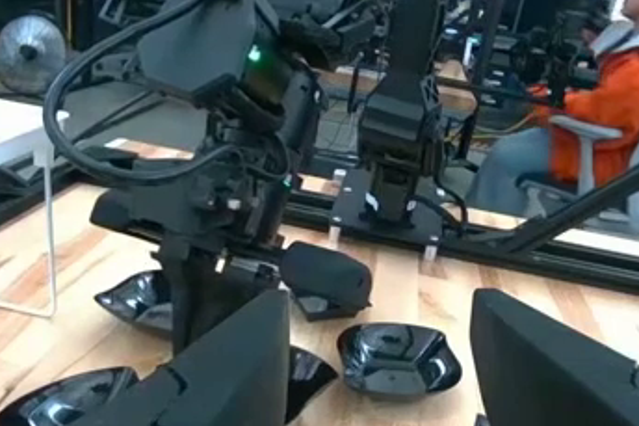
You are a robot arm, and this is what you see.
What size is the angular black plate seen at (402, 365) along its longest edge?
3.3 inches

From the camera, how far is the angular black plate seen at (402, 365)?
16.5 inches

